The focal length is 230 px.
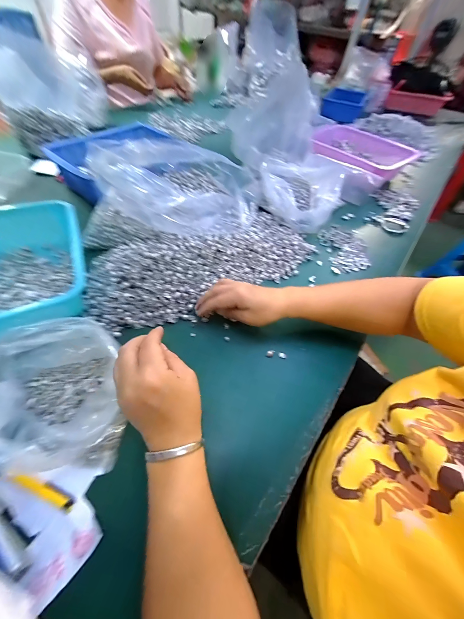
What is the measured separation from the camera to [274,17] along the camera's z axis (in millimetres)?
871

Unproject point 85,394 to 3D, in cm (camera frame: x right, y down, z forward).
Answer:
(-18.0, 10.5, 28.4)

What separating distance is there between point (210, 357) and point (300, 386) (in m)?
0.137

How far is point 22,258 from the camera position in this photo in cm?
42.8

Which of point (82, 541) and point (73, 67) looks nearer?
point (82, 541)

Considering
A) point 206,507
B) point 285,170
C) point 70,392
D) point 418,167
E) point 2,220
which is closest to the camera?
point 206,507

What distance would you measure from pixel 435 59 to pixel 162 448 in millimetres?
1764

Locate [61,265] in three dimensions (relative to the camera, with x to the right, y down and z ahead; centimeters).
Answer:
(-31.6, -8.2, 42.8)

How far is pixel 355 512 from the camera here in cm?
17.7

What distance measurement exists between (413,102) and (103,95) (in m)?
1.182

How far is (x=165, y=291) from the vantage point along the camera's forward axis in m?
0.395

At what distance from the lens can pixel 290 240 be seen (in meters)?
0.497

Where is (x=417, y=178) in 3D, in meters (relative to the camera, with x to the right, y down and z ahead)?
(0.575, -0.406, 0.714)

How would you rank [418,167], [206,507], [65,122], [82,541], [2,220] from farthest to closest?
[418,167] > [65,122] > [2,220] > [82,541] > [206,507]

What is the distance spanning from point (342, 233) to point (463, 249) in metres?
1.251

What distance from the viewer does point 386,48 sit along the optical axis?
0.860m

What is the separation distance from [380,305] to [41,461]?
0.430 meters

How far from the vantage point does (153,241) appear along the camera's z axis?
453 millimetres

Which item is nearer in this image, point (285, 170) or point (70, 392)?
point (70, 392)

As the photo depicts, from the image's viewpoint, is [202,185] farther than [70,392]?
Yes

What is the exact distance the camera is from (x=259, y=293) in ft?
1.120

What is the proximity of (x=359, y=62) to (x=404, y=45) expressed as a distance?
513 mm

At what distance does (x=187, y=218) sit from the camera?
482 millimetres
